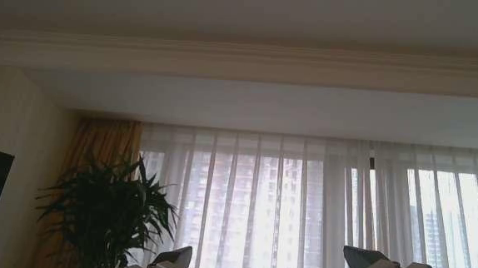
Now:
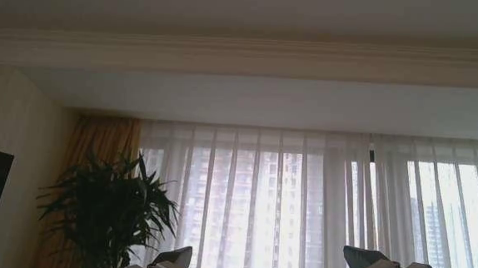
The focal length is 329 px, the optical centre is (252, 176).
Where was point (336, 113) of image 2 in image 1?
[336, 120]
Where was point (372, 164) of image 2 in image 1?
[372, 171]
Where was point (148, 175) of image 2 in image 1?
[148, 178]
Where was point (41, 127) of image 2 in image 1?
[42, 128]
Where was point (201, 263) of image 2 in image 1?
[200, 267]
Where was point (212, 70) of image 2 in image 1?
[214, 74]
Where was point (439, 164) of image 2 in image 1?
[439, 172]
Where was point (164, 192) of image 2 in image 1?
[163, 195]
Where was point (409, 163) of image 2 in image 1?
[409, 171]
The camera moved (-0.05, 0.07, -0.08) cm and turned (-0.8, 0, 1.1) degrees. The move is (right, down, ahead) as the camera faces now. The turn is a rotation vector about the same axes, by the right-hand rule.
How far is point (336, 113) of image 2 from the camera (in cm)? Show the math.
Match in image 1: (336, 120)
Lens distortion: small
Without the rotation = (336, 120) rotated by (0.8, 0, -1.1) degrees = (335, 114)
Shift in x = 335 - 336 = -1 px, too small to triangulate
Estimated depth ~ 229.4 cm
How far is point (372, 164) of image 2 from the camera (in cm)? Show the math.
Match in image 1: (372, 171)
Lens distortion: small
Without the rotation = (372, 171) rotated by (0.8, 0, -1.1) degrees = (372, 164)
Shift in x = 372 - 372 = 0 px, too small to triangulate
Estimated depth ~ 269.8 cm
